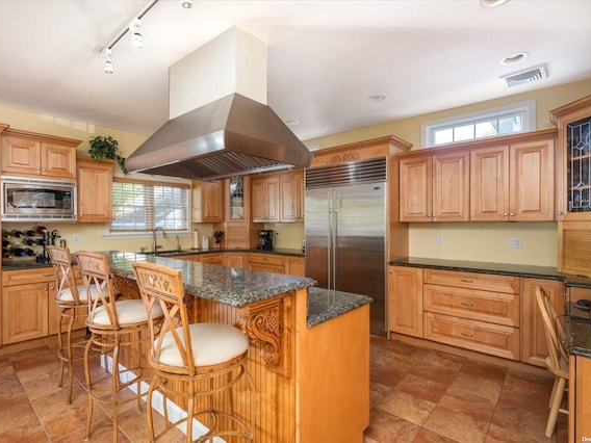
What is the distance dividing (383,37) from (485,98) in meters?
1.85

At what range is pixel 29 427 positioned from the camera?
6.85 ft

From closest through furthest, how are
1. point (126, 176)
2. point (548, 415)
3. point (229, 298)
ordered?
point (229, 298)
point (548, 415)
point (126, 176)

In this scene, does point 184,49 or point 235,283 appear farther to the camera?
point 184,49

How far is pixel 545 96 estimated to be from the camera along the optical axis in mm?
3255

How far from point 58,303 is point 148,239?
254 cm

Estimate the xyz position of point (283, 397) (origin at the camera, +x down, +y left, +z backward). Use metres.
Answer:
(0.89, 0.06, -1.57)

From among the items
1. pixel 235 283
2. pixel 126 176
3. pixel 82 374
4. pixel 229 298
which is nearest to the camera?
pixel 229 298

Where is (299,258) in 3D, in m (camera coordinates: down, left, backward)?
(0.54, -0.05, -4.58)

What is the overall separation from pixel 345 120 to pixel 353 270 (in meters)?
2.00

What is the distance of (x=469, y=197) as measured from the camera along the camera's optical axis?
3.45 metres

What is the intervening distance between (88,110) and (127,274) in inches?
114

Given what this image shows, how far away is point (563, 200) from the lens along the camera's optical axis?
9.44 ft

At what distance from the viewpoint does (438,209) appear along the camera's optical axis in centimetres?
365

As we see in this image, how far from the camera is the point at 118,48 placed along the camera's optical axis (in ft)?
7.84

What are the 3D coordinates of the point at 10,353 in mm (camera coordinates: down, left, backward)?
(1423, 3079, -3284)

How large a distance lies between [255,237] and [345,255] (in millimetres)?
2029

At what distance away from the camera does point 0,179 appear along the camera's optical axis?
3188 millimetres

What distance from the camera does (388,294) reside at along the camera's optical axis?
3747 mm

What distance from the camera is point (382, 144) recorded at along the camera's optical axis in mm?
3759

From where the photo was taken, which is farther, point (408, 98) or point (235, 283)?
point (408, 98)

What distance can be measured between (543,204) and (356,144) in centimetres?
200

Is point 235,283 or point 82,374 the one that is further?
point 82,374
